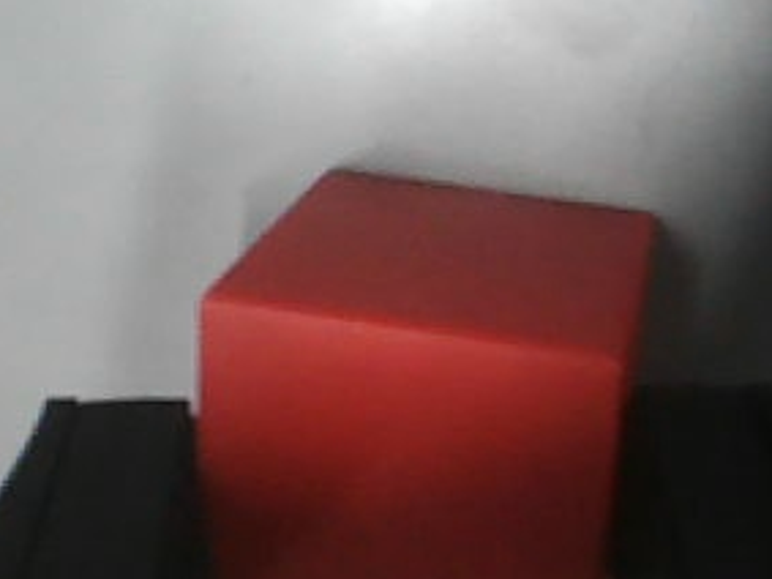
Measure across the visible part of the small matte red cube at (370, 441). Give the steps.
True span ≈ 3.3 cm
Edges: (201, 418), (612, 474)
Span in pixels = sqrt((612 - 201)^2 + (474 - 418)^2) = 415 px
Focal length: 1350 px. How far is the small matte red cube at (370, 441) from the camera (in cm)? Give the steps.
Depth = focal length * true span / span in pixels = 1350 * 3.3 / 415 = 10.7 cm
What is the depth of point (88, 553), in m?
0.093
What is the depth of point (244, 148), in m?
0.140
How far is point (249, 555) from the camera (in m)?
0.112
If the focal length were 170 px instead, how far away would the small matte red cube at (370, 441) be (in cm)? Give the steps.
Depth = focal length * true span / span in pixels = 170 * 3.3 / 415 = 1.4 cm
